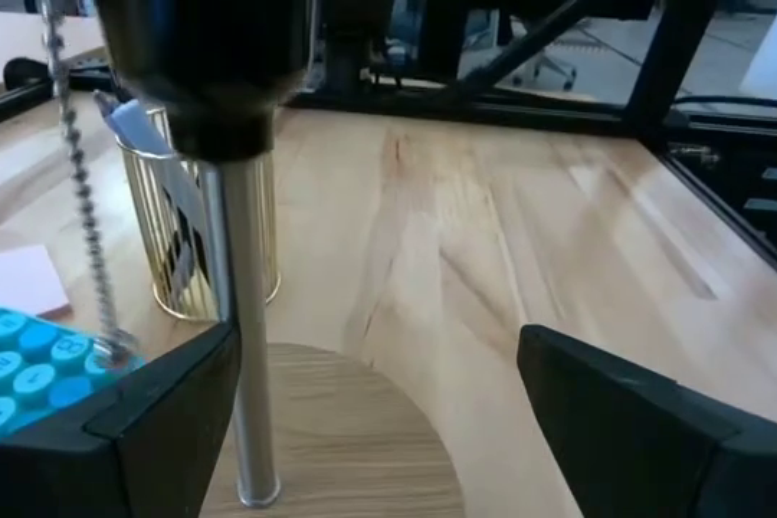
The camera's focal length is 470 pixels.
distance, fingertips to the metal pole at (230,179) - 5.1 centimeters.
